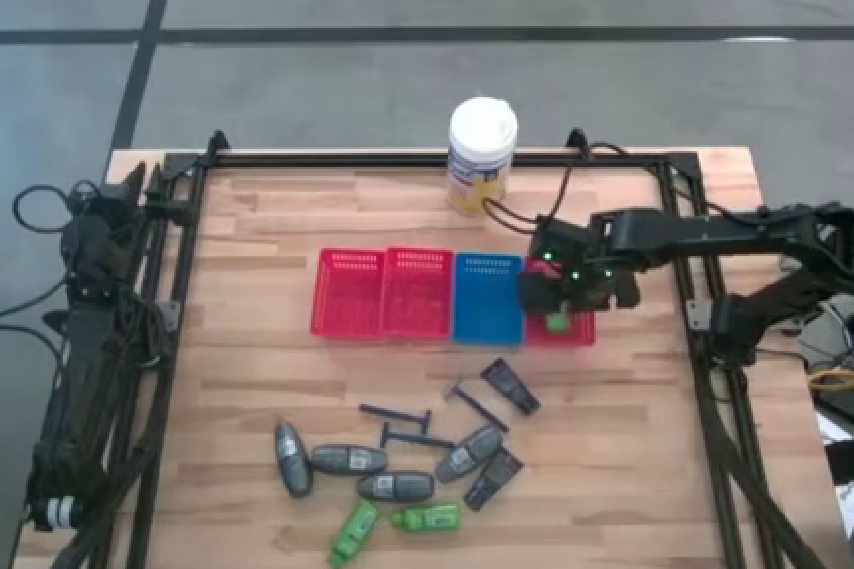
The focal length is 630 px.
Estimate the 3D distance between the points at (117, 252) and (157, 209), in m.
0.105
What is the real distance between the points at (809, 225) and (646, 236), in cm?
16.8
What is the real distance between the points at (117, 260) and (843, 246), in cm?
89.6
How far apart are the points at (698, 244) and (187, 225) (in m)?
0.708
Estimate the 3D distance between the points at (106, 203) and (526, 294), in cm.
60.7
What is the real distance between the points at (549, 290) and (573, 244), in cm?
11.8
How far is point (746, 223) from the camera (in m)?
0.710
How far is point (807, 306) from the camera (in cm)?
78.6
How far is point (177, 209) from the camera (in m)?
0.927
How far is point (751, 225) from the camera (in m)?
0.705
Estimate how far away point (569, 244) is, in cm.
83.6
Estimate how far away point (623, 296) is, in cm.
94.3
